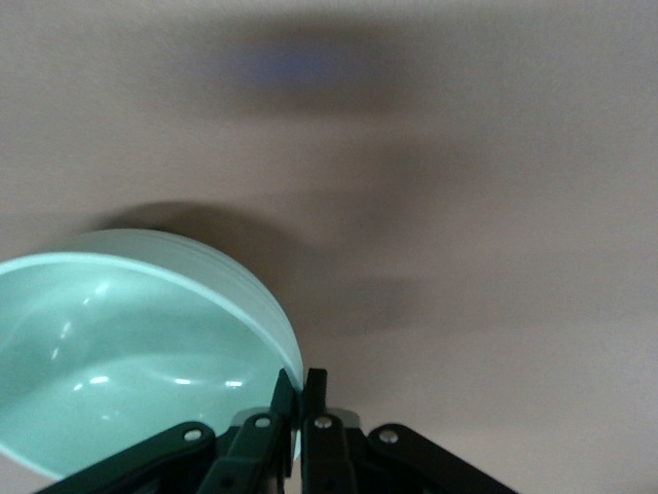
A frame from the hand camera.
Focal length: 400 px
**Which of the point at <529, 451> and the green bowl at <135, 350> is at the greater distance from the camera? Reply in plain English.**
Given the point at <529, 451> and the green bowl at <135, 350>, the farther one from the lens is the point at <529, 451>.

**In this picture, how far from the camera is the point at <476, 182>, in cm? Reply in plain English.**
Seen from the camera, the point at <476, 182> lies at a depth of 16.2 cm.

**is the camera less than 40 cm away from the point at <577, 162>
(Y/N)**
Y

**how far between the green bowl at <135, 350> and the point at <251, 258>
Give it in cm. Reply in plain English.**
Between the green bowl at <135, 350> and the point at <251, 258>, the distance is 7.2 cm.

